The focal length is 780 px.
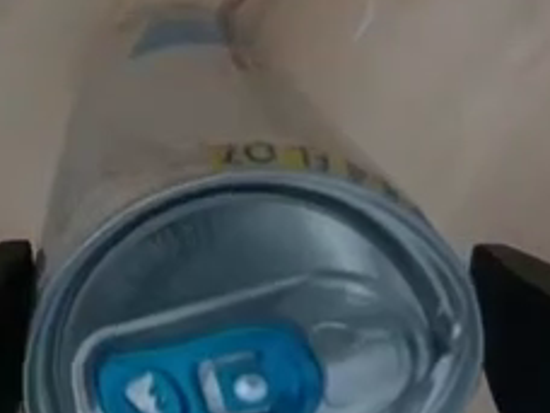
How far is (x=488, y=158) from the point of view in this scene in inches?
9.37

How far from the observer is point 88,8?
0.647 ft

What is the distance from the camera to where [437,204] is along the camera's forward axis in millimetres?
240

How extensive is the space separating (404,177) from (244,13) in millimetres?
69

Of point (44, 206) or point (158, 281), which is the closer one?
point (158, 281)

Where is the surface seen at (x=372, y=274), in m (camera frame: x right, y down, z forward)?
(0.010, 0.007, 0.088)

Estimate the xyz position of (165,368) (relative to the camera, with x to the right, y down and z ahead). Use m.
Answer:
(-0.012, 0.017, 0.082)

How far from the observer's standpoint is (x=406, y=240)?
0.09 metres

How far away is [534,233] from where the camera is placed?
251 mm

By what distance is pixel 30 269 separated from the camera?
3.85 inches

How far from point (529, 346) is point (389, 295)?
0.066 ft

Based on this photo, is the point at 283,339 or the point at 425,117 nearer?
the point at 283,339

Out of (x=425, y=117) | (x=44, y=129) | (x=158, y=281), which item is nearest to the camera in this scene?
(x=158, y=281)

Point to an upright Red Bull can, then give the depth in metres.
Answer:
(242, 394), 0.083 metres

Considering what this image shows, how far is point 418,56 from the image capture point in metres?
0.22

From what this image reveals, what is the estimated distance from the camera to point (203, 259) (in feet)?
0.28

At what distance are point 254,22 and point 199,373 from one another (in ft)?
0.47

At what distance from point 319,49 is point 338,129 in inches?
0.93
